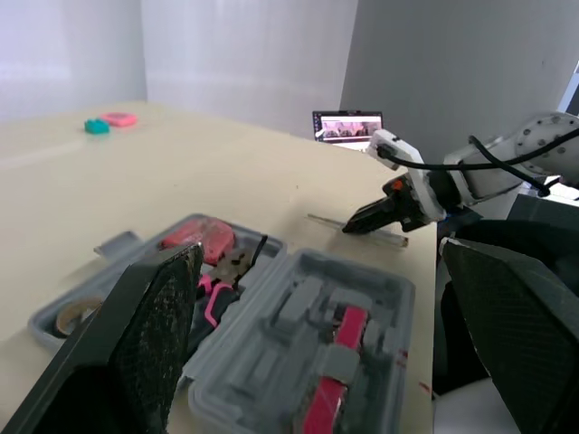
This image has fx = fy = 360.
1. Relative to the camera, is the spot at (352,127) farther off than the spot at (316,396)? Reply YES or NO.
YES
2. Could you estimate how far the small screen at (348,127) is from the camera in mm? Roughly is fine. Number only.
1127
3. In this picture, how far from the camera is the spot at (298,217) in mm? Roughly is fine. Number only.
440
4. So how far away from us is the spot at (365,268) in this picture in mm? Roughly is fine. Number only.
332
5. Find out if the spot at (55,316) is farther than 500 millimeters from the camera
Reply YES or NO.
NO
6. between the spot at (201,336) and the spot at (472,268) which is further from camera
spot at (201,336)
